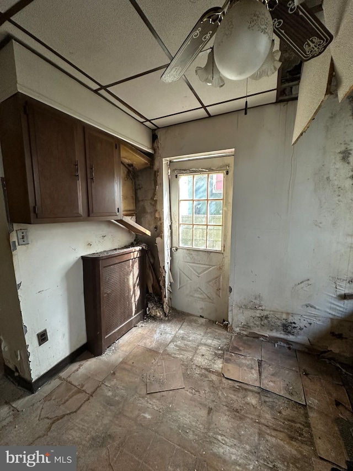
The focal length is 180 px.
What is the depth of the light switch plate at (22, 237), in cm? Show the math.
Opposite edges: (21, 229), (23, 245)
Physical span ≈ 12.8 cm
Apparent span = √((23 − 21)² + (245 − 229)²) = 16 px
Depth = focal length × physical span ÷ apparent span = 180 × 12.8 ÷ 16 = 144.0 cm
